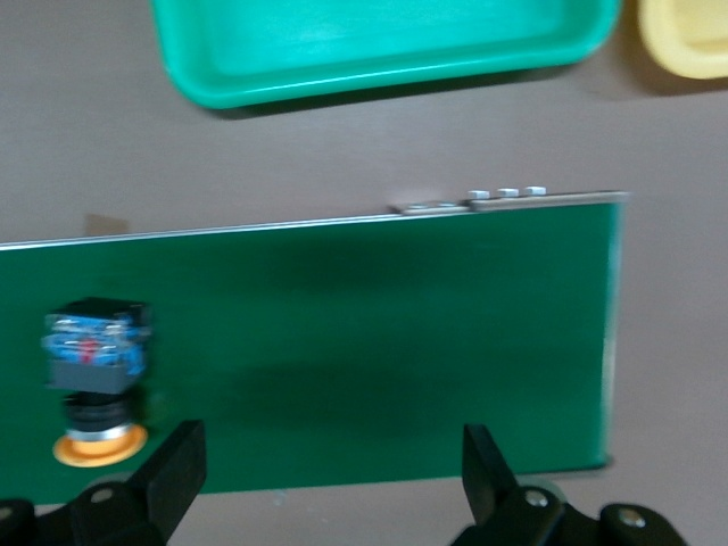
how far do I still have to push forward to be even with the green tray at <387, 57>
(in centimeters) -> 11.8
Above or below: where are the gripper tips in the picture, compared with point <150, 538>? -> above
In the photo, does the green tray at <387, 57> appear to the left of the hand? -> no
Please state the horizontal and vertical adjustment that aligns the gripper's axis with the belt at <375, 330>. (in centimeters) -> 1.6 to the right, 2.3 up
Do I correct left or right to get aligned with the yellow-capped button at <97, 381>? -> left
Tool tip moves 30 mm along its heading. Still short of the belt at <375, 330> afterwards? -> yes
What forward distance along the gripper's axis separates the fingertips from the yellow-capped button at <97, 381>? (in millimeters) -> 51
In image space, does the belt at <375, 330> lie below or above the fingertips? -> above
